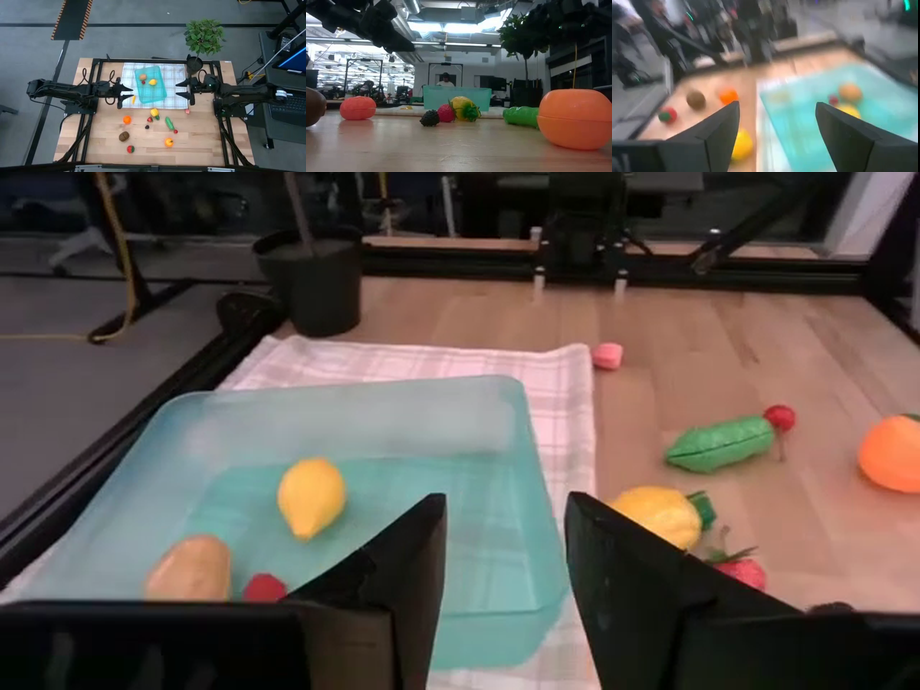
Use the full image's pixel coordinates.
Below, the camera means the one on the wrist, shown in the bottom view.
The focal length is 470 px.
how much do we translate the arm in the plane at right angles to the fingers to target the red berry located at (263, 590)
4.8 inches to the left and 4.4 inches down
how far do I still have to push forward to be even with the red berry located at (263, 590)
4.5 inches
